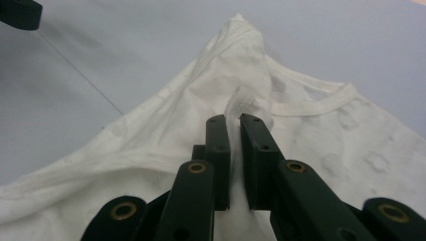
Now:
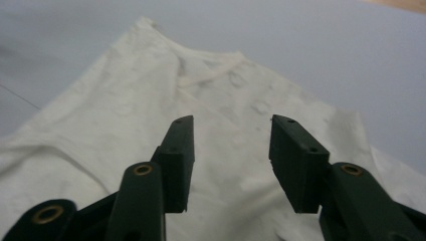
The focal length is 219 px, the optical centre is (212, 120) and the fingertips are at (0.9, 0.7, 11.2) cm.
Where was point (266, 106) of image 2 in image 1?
[385, 163]
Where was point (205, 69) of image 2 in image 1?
[306, 98]
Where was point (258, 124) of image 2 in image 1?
[374, 184]
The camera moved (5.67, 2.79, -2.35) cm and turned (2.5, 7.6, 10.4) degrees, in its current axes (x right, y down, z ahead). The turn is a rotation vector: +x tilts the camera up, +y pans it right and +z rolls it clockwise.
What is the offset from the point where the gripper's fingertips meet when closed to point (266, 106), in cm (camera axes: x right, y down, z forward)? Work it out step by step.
Match in image 1: (385, 163)
Lens distortion: small
Corrected for the turn = (385, 163) rotated by (-2.5, -7.6, -10.4) degrees = (348, 142)
Shift in x = 348 − 266 = 82 px
Pixels from centre = 348 − 212 = 136 px
Depth = (focal length × move right − pixels from centre × move ahead) / shift = (219 × 5.67 − 136 × (-2.35)) / 82 = (1241.73 − (-319.6)) / 82 = 1561.33 / 82 = 19.0 cm
Right of the camera = (x − centre x) × depth / focal length = (266 − 212) × 19.0 / 219 = 4.7 cm
Down from the camera = (y − centre y) × depth / focal length = (106 − 120) × 19.0 / 219 = -1.2 cm
Offset = (right, down, depth) − fingertips = (4.7, -1.2, 19.0) − (0.9, 0.7, 11.2) = (3.8, -1.9, 7.8) cm
Between the fingers? no
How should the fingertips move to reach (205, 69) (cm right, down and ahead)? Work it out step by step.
Match in image 1: (306, 98)
Lens distortion: small
Corrected for the turn = (306, 98) rotated by (-2.5, -7.6, -10.4) degrees = (269, 95)
Shift in x = 269 − 205 = 64 px
Pixels from centre = 269 − 212 = 57 px
Depth = (focal length × move right − pixels from centre × move ahead) / shift = (219 × 5.67 − 57 × (-2.35)) / 64 = (1241.73 − (-133.95)) / 64 = 1375.68 / 64 = 21.5 cm
Right of the camera = (x − centre x) × depth / focal length = (205 − 212) × 21.5 / 219 = -0.7 cm
Down from the camera = (y − centre y) × depth / focal length = (69 − 120) × 21.5 / 219 = -5.0 cm
Offset = (right, down, depth) − fingertips = (-0.7, -5.0, 21.5) − (0.9, 0.7, 11.2) = (-1.6, -5.7, 10.3) cm
Between the fingers? no
